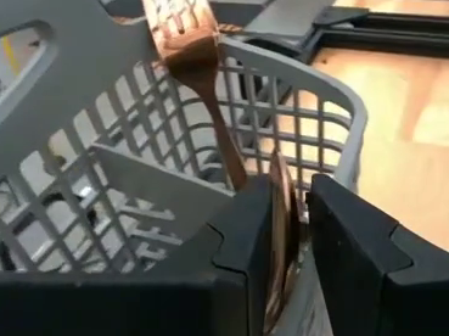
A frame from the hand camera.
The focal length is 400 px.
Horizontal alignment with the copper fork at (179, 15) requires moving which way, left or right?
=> Left
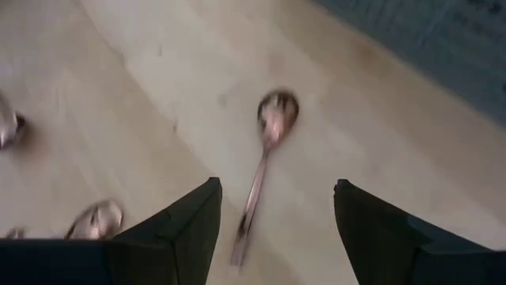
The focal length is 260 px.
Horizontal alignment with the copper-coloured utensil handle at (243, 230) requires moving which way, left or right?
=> Left
